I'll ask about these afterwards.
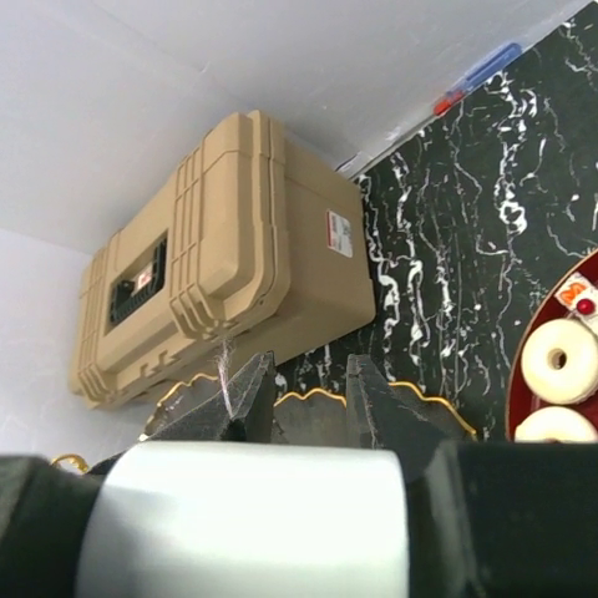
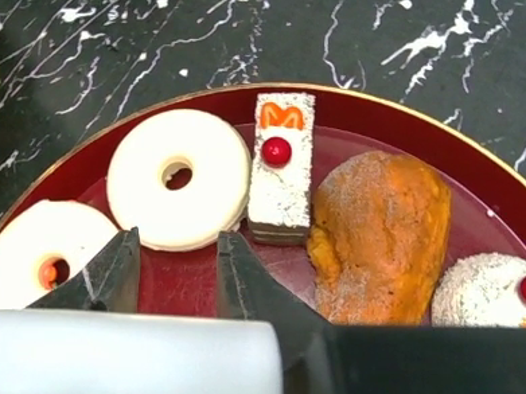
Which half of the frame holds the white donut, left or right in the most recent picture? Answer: Left.
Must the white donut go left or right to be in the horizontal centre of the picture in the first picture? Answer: Left.
